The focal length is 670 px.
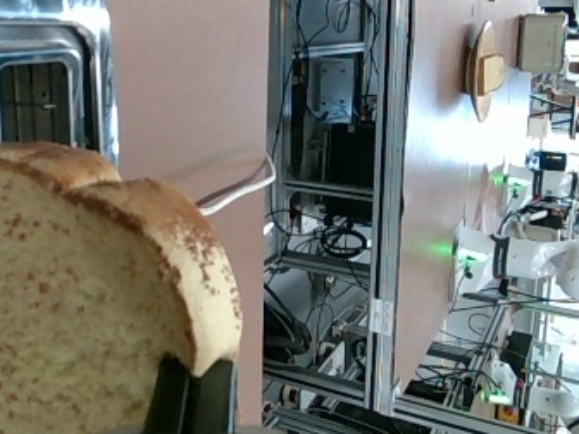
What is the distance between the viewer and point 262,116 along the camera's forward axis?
79.5 centimetres

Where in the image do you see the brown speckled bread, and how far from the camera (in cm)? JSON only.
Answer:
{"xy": [14, 305], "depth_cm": 18.0}

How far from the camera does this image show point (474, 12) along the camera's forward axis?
1.858 metres

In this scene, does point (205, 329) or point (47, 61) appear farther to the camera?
point (47, 61)

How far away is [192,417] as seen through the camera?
138mm

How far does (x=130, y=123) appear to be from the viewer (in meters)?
0.572

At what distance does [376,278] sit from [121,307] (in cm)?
133.2

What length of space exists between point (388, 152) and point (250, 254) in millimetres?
657

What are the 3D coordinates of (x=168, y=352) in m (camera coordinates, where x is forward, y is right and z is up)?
(0.159, -0.029, -0.032)

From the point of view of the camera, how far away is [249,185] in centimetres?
73.5

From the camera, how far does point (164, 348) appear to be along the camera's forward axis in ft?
0.522

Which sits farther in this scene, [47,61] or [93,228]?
[47,61]

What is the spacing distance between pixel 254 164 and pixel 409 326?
0.932 metres

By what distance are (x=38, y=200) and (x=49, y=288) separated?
24mm

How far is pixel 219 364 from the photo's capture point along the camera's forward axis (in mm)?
158

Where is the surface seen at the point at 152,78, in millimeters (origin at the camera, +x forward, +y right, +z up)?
(590, -125, 126)

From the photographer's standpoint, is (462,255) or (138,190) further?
(462,255)

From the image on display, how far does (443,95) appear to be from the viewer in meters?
1.627
